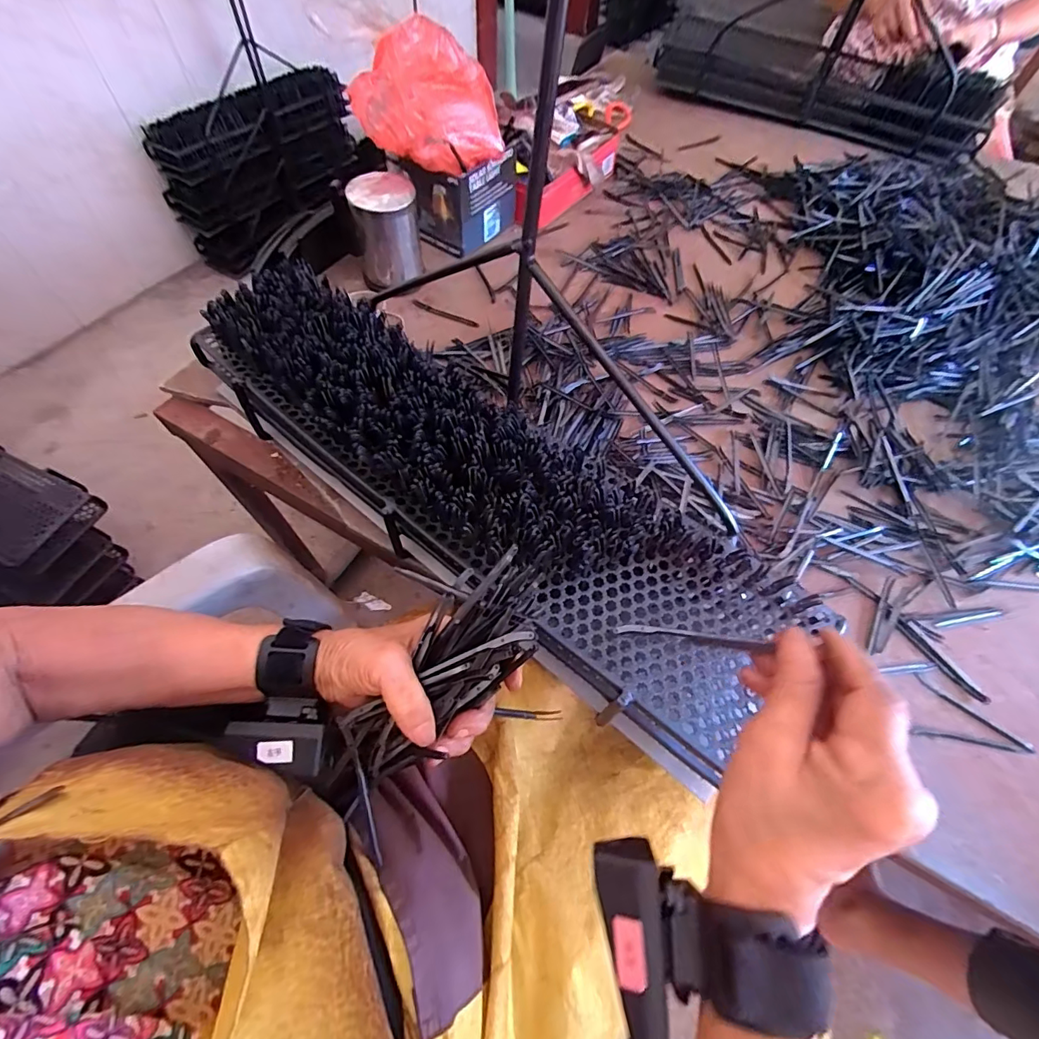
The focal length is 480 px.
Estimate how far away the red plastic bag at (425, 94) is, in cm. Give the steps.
Opposite edges: (381, 35), (499, 159)
Actual size ~ 20.9 cm
Apparent size = sqrt((499 - 381)**2 + (159 - 35)**2) = 171 px
Depth = focal length * actual size / apparent size = 480 * 20.9 / 171 = 58.7 cm
